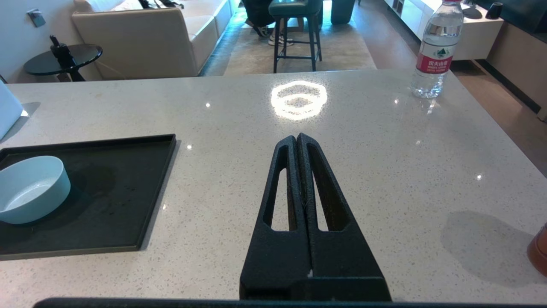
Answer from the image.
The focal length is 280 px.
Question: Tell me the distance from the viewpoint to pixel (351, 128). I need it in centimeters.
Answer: It's roughly 53.5 centimeters from the lens.

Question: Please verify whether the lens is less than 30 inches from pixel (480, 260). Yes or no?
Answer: Yes.

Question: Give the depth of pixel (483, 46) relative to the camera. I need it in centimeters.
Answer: Depth: 220.0 centimeters.

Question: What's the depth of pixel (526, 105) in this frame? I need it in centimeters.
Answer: Its depth is about 193.7 centimeters.

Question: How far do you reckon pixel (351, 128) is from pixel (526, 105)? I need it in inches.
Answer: They're about 87.0 inches apart.

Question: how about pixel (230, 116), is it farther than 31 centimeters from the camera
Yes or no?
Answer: Yes.

